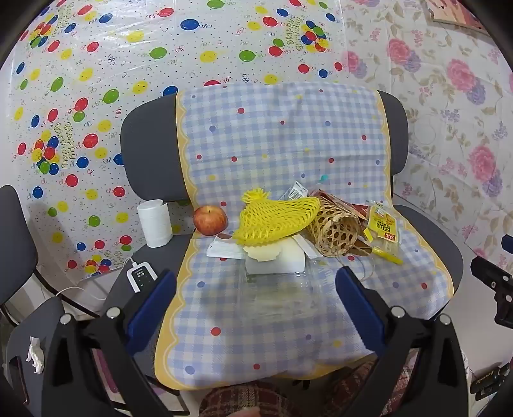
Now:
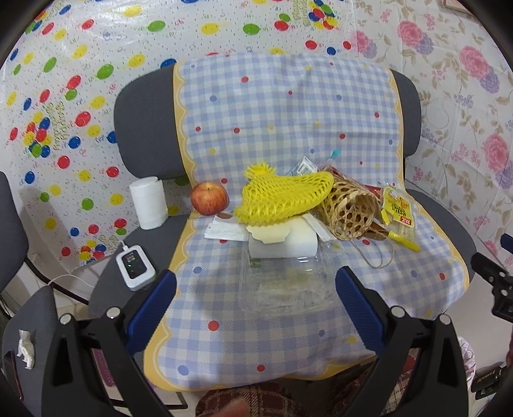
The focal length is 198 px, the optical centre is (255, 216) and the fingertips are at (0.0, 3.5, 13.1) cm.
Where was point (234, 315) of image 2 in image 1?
[233, 322]
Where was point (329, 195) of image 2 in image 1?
[315, 218]
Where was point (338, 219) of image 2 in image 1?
[326, 238]
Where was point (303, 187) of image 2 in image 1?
[293, 211]
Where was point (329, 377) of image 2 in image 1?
[319, 377]
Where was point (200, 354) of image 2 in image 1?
[204, 356]
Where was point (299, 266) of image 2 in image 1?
[289, 280]
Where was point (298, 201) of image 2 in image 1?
[287, 226]
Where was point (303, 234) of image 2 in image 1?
[292, 253]
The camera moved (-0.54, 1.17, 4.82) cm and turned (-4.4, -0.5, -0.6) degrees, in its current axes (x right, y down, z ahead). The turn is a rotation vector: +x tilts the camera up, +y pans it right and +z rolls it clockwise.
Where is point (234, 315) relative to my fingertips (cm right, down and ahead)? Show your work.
Match in image 1: (233, 322)
Lens distortion: too large to triangulate
Depth by eye ≈ 23.9 cm
Right of the camera ≈ -2.8 cm
Down from the camera ≈ 13.2 cm
From the fingertips = (right, down, depth) - fingertips = (-2.8, 13.2, 23.9) - (0.0, 3.5, 13.1) = (-2.8, 9.7, 10.8) cm
Between the fingers? no
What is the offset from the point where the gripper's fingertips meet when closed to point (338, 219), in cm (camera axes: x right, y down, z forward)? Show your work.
Match in image 1: (326, 238)
Lens distortion: too large to triangulate
Depth by eye ≈ 29.5 cm
Right of the camera ≈ 13.2 cm
Down from the camera ≈ 0.5 cm
From the fingertips = (right, down, depth) - fingertips = (13.2, 0.5, 29.5) - (0.0, 3.5, 13.1) = (13.2, -3.0, 16.4) cm
Between the fingers? no
